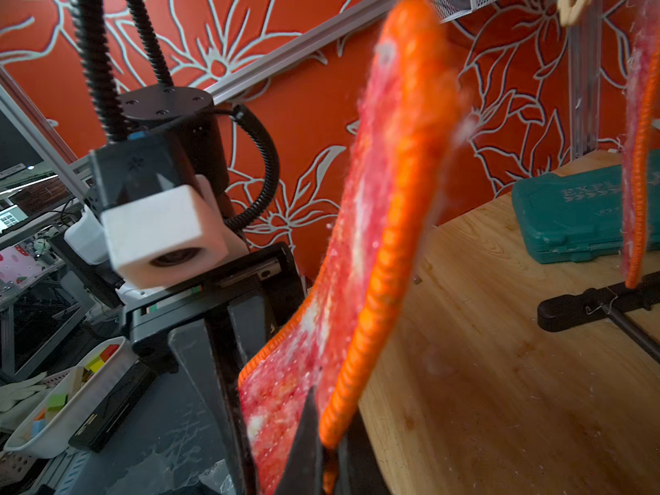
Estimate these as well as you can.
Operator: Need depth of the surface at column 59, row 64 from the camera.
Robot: Roughly 18.7 inches
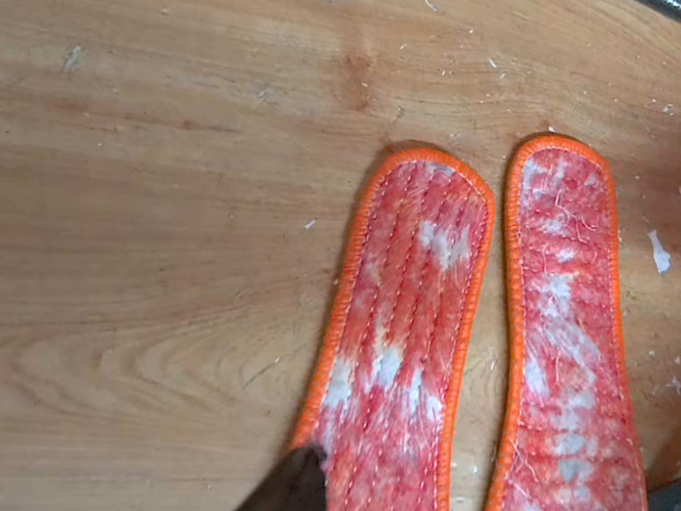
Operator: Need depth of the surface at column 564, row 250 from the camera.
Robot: Roughly 10.1 inches
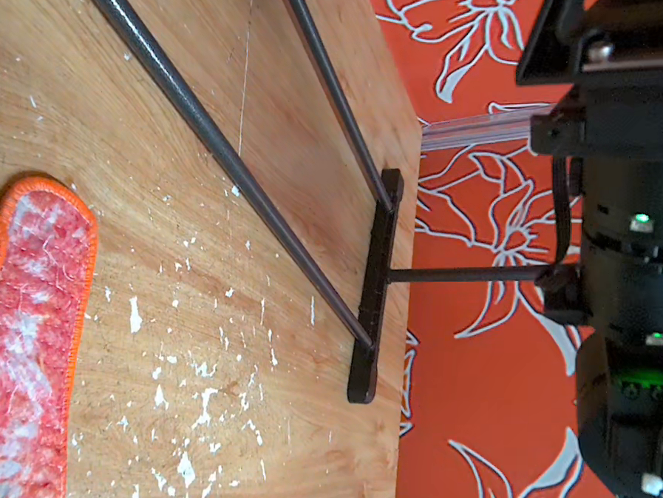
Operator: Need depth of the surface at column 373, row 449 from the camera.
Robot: Roughly 26.8 inches
